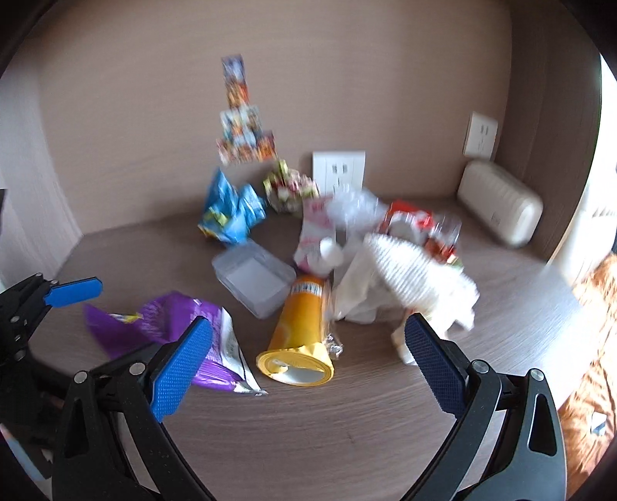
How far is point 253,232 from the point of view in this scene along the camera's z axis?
32.9 centimetres

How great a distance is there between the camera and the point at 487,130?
31.9 centimetres

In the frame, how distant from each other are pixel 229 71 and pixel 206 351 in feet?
1.073

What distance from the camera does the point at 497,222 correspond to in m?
0.306

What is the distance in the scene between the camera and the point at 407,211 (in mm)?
286

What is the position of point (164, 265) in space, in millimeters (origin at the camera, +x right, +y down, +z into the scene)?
(-193, 17, 276)

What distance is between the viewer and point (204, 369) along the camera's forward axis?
137 mm

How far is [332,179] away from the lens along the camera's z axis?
0.363 meters

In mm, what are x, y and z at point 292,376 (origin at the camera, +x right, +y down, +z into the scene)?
(-12, 97, 168)

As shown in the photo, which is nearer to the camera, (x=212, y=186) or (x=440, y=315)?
(x=440, y=315)

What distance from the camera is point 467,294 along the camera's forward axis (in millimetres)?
200

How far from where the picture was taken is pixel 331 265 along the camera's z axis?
0.234 meters

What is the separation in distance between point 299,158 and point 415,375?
12.68 inches

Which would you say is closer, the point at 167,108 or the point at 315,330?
the point at 315,330

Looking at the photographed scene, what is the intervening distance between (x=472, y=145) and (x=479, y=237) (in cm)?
18.6

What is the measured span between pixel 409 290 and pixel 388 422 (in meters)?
0.111

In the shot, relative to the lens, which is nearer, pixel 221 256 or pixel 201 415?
pixel 201 415
